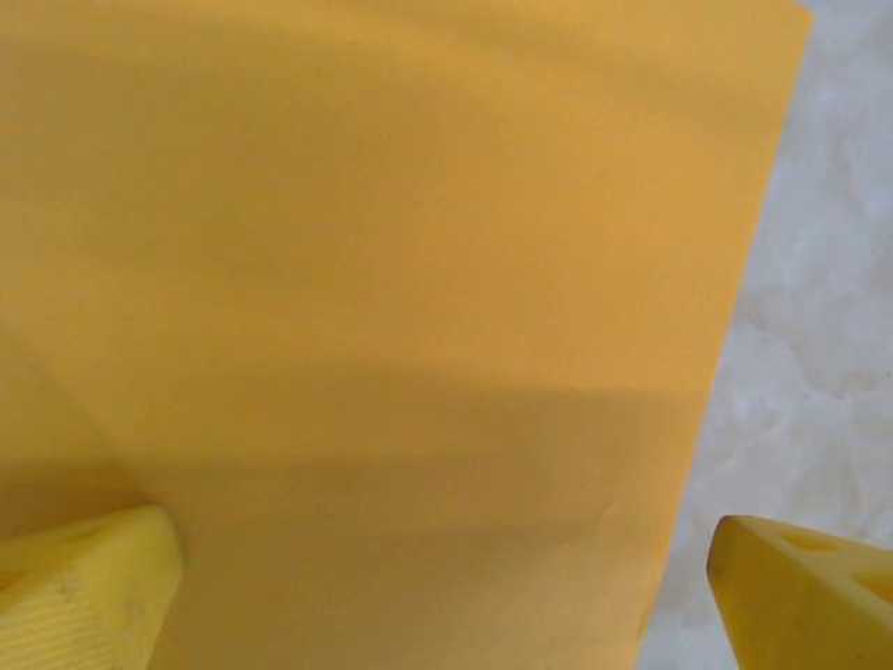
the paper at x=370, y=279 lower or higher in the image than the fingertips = higher
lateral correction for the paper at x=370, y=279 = left
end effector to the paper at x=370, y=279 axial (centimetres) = 2.3
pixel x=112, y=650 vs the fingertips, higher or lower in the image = lower
